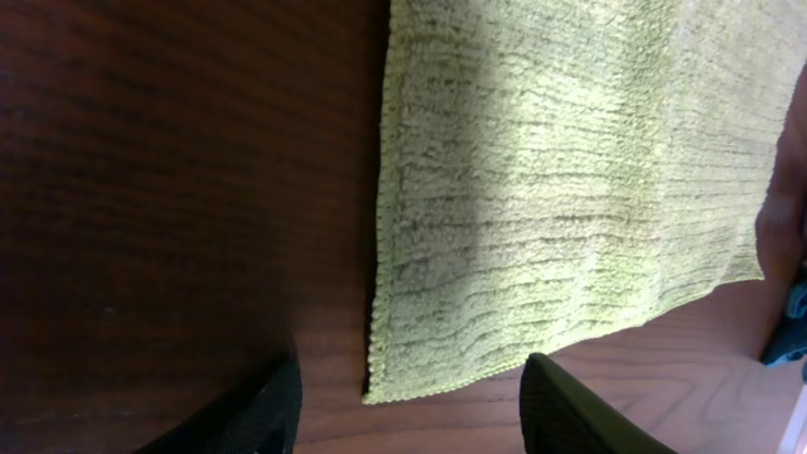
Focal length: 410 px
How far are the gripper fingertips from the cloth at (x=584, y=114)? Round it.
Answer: Around 4 in
